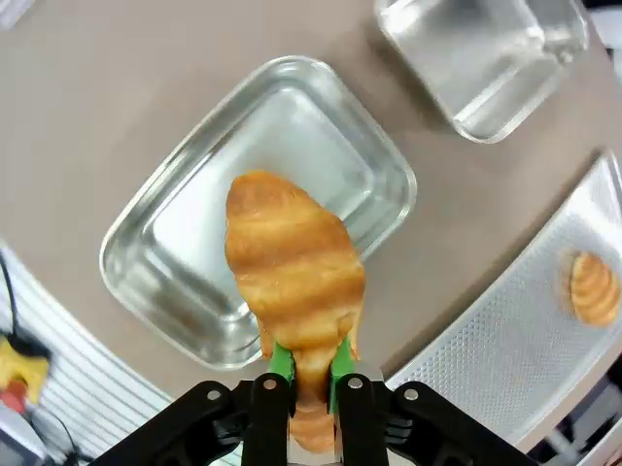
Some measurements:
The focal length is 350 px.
Measure how far the steel container near x=190, y=228 and the point at x=477, y=169 are from each other. In mm, please. No need to be exact. Answer in a sentence. Answer: The distance is about 239 mm.
Measure how far the point at x=247, y=270 and the point at x=350, y=314 are from each other. In mm, please. No need to be exact. Answer in a sentence. Answer: The distance is about 39 mm.
Measure how far the point at x=50, y=124 and the point at x=406, y=327 are from each other. In mm, please. No need to be exact. Answer in a sentence. Answer: The distance is about 352 mm.
Measure how far the point at x=464, y=26 and the point at x=388, y=250 are from each other. In mm, please. No need to be exact. Answer in a sentence. Answer: The distance is about 202 mm.
